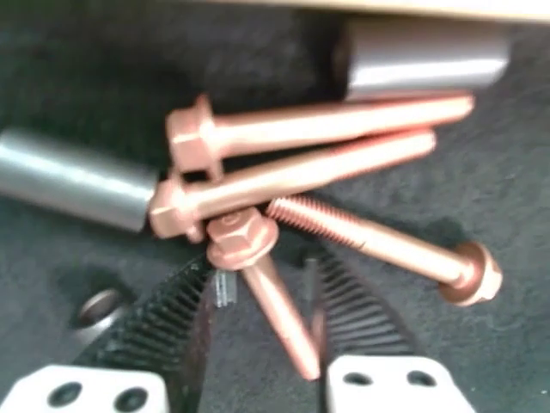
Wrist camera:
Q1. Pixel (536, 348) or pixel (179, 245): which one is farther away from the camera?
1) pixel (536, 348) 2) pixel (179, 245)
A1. 1)

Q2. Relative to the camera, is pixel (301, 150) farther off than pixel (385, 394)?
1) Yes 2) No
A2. 1)

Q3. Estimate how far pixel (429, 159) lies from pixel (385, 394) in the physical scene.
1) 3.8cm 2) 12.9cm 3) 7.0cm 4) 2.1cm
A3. 3)

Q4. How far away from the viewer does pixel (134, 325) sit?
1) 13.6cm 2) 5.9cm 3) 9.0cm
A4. 3)

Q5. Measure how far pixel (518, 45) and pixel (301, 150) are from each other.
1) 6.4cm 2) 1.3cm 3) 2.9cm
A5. 1)

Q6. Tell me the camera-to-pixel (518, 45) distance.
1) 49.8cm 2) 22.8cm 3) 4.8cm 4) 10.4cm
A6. 4)

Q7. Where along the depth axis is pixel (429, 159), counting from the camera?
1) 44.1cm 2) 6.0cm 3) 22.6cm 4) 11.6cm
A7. 4)

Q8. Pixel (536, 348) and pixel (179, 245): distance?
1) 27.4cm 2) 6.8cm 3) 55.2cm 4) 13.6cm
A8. 4)

